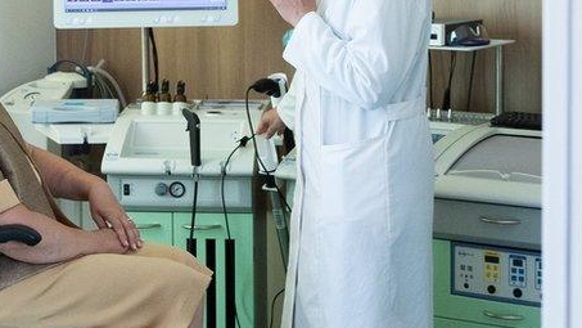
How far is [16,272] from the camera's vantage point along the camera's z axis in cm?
257

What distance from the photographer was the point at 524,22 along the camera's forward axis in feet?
12.3

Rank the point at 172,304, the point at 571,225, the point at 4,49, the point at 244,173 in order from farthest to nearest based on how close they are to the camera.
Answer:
the point at 4,49, the point at 244,173, the point at 172,304, the point at 571,225

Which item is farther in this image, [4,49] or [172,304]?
[4,49]

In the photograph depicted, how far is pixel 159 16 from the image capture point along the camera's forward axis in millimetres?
3835

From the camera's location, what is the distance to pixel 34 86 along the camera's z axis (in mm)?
4002

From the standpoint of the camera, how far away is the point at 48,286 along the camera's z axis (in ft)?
8.40

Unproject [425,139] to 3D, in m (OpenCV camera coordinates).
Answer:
(0.29, -0.05, 2.94)

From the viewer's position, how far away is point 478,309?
3.23 meters

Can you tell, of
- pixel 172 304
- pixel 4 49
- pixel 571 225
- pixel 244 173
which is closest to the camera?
pixel 571 225

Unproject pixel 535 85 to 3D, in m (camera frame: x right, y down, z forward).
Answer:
(0.65, -0.21, 3.74)

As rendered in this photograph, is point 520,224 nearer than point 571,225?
No

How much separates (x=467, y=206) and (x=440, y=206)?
0.25 feet

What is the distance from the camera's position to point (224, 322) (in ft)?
11.3

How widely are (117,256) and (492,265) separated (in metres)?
0.96

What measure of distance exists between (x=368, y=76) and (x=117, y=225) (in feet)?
1.97

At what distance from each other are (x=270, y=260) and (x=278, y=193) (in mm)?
805

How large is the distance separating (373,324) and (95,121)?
1.10 metres

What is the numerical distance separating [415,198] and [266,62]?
1404 mm

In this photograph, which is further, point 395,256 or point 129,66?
point 129,66

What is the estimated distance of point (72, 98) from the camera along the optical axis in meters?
3.97

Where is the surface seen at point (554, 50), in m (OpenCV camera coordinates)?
(0.29, -0.13, 1.55)

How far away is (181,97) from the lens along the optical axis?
154 inches
